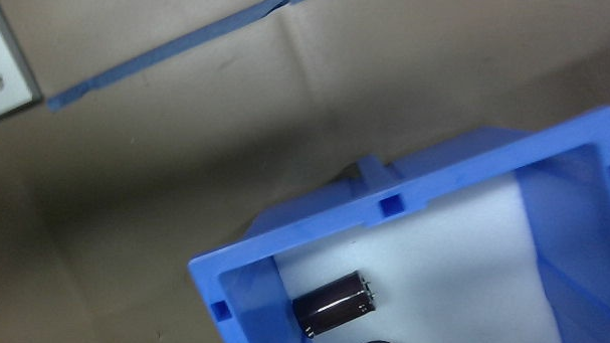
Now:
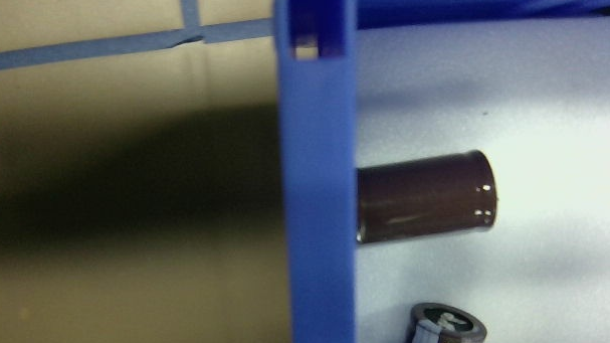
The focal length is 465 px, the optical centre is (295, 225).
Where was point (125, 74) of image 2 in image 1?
[231, 51]
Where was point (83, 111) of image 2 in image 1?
[203, 91]
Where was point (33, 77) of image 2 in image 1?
[157, 74]
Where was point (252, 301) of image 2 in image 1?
hidden
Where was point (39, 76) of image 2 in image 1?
[162, 72]
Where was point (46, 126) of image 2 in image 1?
[175, 112]
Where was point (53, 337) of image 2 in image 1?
hidden
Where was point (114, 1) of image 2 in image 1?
out of view
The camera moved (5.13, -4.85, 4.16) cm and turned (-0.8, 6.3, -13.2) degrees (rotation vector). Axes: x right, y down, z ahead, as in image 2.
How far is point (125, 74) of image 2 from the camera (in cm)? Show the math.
Match in image 1: (231, 51)
Lens distortion: small
Without the rotation = (231, 51) rotated by (0.8, -6.3, 13.2) degrees = (221, 24)
Parallax in x = 221 - 125 = 96 px
Pixels from centre = 221 - 295 = -74 px
Depth = (focal length * move right - pixels from centre * move ahead) / parallax = (465 * 5.13 - (-74) * 4.16) / 96 = (2385.45 - (-307.84)) / 96 = 2693.29 / 96 = 28.1 cm
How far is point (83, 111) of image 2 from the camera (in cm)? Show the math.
Match in image 1: (203, 91)
Lens distortion: small
Without the rotation = (203, 91) rotated by (0.8, -6.3, 13.2) degrees = (184, 57)
Parallax in x = 184 - 83 = 101 px
Pixels from centre = 184 - 295 = -111 px
Depth = (focal length * move right - pixels from centre * move ahead) / parallax = (465 * 5.13 - (-111) * 4.16) / 101 = (2385.45 - (-461.76)) / 101 = 2847.21 / 101 = 28.2 cm
